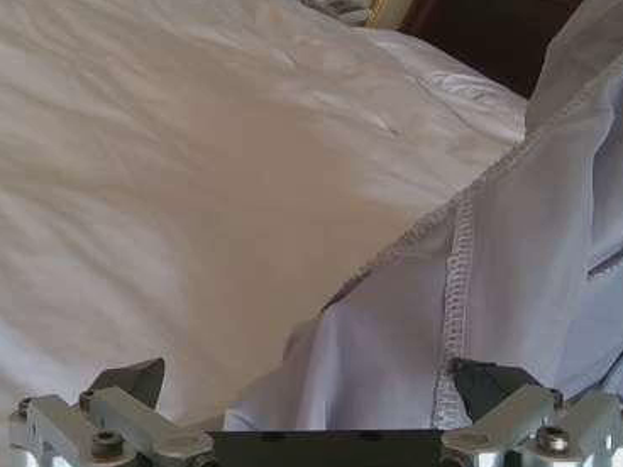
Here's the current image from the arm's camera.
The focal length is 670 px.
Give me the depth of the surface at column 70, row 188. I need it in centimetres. 46.5 centimetres
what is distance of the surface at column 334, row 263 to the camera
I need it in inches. 22.7 inches
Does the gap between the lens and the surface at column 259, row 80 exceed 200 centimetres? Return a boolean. false
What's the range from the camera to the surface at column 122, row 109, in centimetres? 63.5 centimetres
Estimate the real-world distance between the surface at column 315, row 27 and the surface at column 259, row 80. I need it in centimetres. 50.8 centimetres
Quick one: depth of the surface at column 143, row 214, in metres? 0.483 metres
